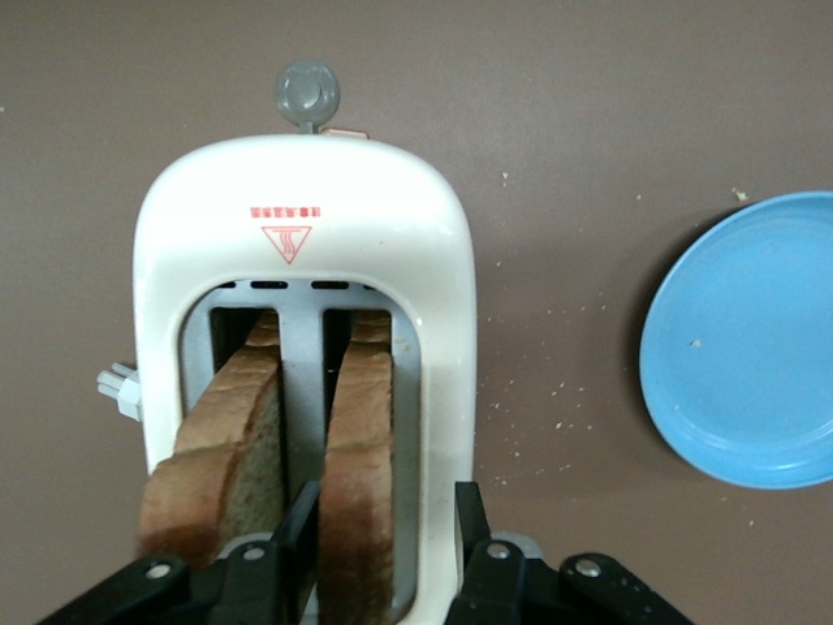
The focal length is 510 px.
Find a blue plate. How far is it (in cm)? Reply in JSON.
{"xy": [736, 357], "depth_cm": 34.2}
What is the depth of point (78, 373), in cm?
35.2
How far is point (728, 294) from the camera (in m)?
0.332
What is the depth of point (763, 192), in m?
0.327
